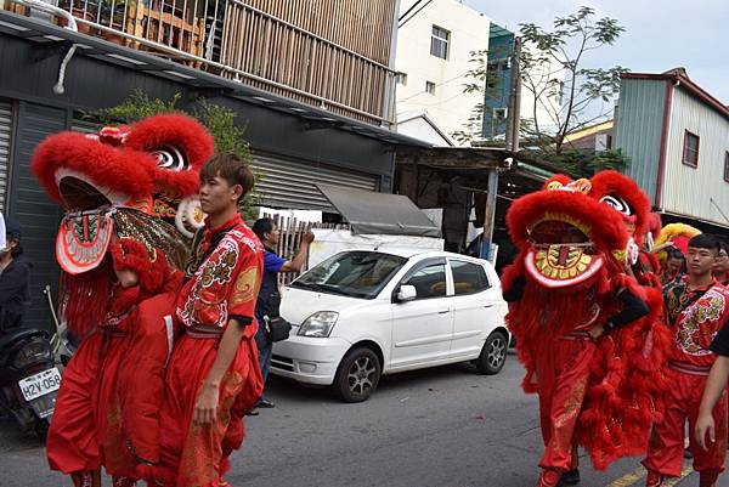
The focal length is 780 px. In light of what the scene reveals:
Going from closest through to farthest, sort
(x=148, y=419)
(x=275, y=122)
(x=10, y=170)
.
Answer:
(x=148, y=419) → (x=10, y=170) → (x=275, y=122)

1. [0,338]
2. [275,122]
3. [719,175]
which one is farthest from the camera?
[719,175]

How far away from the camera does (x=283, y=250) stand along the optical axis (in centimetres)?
1076

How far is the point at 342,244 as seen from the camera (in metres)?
10.8

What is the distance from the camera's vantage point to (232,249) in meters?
3.62

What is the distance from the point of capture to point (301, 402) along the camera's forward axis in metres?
7.74

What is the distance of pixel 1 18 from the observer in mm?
7637

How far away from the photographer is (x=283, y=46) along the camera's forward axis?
12.0 metres

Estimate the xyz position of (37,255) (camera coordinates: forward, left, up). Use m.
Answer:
(8.68, 3.65, -0.14)

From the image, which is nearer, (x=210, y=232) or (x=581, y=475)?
(x=210, y=232)

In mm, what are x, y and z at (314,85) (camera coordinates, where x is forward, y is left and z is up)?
(12625, 818, 2561)

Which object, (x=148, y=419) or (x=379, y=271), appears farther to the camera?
(x=379, y=271)

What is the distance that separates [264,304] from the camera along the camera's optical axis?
6930mm

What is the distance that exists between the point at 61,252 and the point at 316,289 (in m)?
4.48

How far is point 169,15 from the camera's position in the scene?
1030 cm

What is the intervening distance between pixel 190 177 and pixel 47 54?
512cm

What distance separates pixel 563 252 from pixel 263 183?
743 cm

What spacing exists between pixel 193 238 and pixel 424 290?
4.97 metres

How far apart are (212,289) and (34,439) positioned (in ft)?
10.3

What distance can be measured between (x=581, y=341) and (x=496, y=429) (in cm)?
249

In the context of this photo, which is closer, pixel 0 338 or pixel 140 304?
pixel 140 304

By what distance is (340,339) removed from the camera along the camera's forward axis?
7.59m

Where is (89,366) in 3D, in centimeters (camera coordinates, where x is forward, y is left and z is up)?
(398, 141, -63)
